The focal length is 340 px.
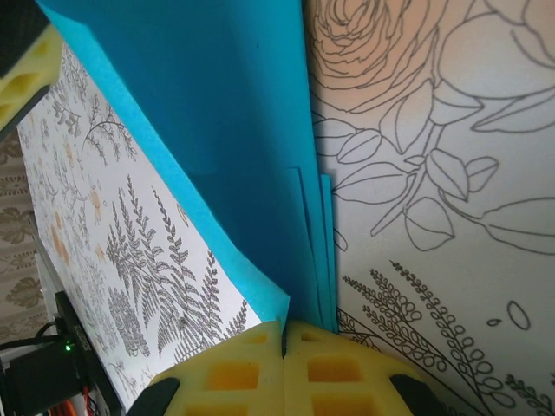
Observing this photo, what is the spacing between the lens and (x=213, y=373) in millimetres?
68

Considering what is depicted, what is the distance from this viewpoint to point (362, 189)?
2.69 inches

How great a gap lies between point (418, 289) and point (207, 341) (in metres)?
0.101

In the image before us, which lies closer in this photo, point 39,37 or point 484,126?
point 484,126

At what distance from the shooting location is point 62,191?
0.300 metres

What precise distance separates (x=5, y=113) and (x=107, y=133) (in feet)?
0.288

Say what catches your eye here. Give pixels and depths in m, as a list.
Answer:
- paper (226, 130): 0.075 m

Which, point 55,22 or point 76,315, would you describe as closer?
point 55,22

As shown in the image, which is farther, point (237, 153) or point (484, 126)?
point (237, 153)

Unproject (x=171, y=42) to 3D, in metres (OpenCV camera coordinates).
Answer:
(-0.022, -0.033, 0.067)

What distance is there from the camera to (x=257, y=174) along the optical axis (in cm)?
7.7

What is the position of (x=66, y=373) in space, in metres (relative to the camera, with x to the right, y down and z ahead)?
(-0.224, 0.174, 0.350)

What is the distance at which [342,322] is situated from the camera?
80 millimetres

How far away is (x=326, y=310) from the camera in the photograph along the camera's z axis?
0.264ft

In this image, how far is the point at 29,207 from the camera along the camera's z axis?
0.565m

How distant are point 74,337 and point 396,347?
0.415 metres

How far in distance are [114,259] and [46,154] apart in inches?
6.90

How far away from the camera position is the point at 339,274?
0.255 feet
